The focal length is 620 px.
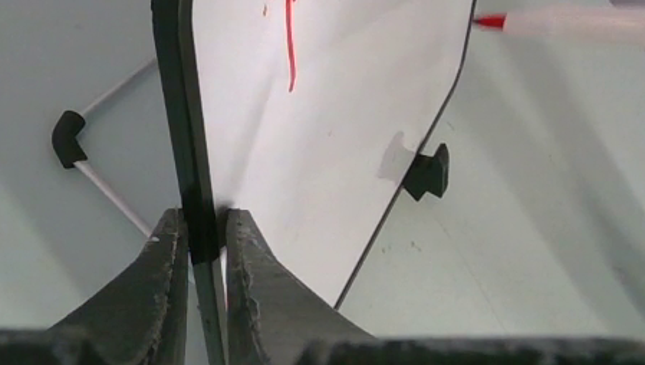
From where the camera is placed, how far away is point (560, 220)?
0.475 meters

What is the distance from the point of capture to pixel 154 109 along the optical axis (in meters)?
0.295

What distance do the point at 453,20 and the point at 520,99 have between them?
7.14 inches

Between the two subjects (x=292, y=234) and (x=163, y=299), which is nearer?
(x=163, y=299)

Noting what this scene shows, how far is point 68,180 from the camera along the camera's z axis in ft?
0.835

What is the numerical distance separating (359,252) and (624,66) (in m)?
0.462

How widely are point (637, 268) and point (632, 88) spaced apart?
0.211 metres

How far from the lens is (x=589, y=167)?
20.86 inches

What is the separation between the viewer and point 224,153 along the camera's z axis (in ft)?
0.444

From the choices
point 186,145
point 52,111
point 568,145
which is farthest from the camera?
point 568,145

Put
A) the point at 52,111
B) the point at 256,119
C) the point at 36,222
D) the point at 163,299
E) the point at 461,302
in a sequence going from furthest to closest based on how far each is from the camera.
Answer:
the point at 461,302
the point at 52,111
the point at 36,222
the point at 256,119
the point at 163,299

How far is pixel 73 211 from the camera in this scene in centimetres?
25.1

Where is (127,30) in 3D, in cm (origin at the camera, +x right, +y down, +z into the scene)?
(-10.0, -7.8, 30.2)

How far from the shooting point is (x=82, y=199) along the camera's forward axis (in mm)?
256

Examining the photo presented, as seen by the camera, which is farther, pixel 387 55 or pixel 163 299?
pixel 387 55

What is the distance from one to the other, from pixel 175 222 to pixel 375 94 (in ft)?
0.448

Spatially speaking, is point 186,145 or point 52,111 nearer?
point 186,145

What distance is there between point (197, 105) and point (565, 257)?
0.396m

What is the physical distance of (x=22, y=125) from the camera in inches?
9.83

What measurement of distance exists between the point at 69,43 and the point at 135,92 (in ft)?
0.129

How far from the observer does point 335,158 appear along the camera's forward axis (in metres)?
0.222

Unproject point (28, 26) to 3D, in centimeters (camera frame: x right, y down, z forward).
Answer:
(-13.7, -7.3, 26.7)

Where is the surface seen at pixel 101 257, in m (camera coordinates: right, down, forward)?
(-0.093, 0.032, 0.251)
